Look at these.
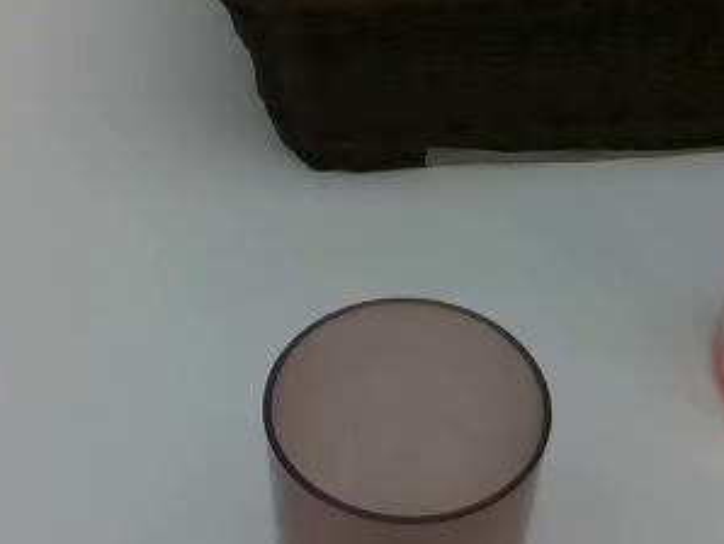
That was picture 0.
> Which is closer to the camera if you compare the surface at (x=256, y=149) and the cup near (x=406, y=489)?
the cup near (x=406, y=489)
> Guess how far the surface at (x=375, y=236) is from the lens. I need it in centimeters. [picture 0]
about 53.1 centimeters
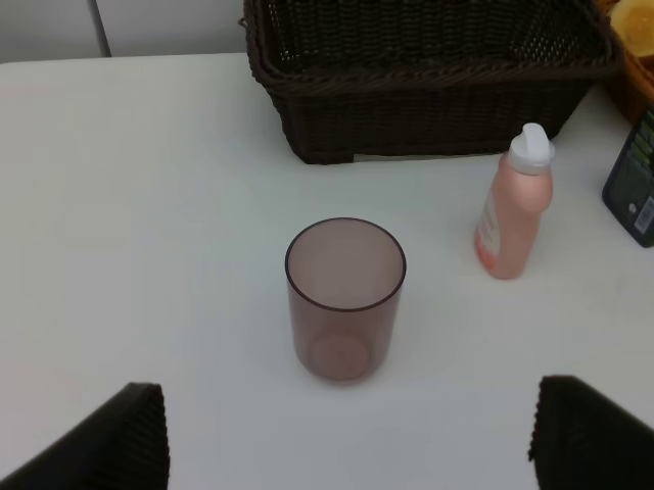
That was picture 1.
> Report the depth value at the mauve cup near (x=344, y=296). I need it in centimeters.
about 41.3 centimeters
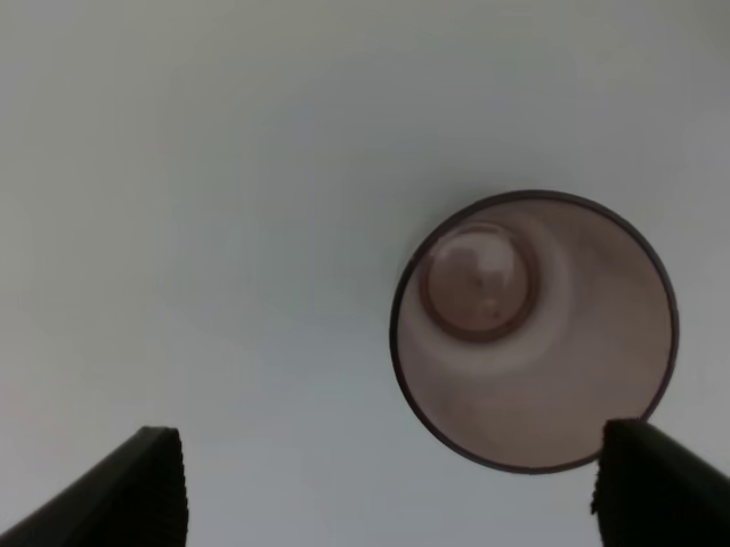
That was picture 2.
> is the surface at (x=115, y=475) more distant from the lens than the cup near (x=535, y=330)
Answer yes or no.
no
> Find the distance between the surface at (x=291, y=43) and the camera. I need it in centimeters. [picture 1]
about 62.6 centimeters
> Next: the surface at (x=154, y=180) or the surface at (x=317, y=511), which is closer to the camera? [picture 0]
the surface at (x=317, y=511)
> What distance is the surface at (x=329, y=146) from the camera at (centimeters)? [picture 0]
about 54.2 centimeters
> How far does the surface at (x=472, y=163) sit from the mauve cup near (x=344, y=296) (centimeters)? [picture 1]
about 21.5 centimeters
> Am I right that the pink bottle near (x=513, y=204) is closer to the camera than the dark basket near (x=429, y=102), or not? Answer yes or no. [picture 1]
yes
